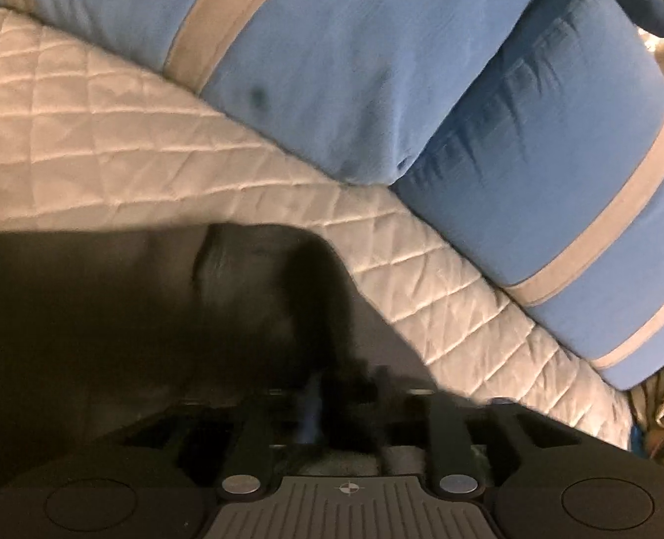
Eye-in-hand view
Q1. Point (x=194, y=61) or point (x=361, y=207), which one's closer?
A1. Point (x=194, y=61).

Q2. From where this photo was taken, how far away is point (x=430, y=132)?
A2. 10.6 in.

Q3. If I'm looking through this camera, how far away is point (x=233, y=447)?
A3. 2.9 in.

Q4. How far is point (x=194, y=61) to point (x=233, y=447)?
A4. 10.2 in.

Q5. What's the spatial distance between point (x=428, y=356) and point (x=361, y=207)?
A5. 5.0 in.

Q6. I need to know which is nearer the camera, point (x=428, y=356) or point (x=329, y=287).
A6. Point (x=329, y=287).

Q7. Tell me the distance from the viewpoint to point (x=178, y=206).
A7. 8.0 in.

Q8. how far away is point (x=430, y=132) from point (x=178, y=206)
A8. 7.6 in.

